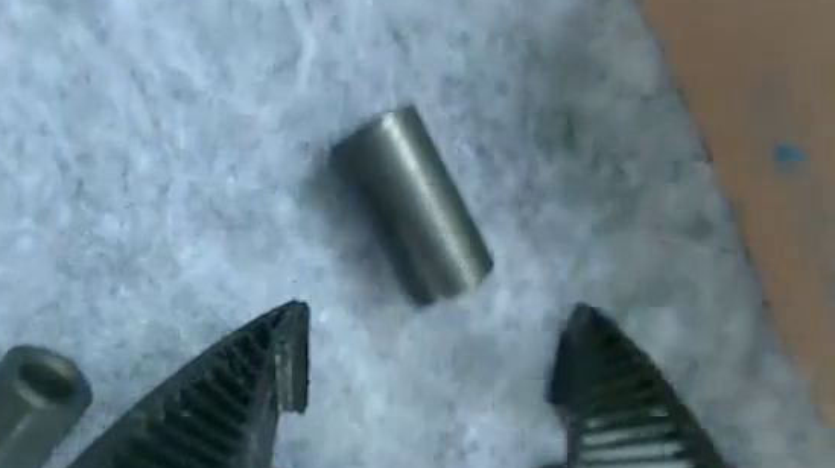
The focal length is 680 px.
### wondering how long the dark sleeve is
3.5 centimeters

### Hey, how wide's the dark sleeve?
1.7 centimeters

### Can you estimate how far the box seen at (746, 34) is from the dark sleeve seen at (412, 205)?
6.0 centimeters

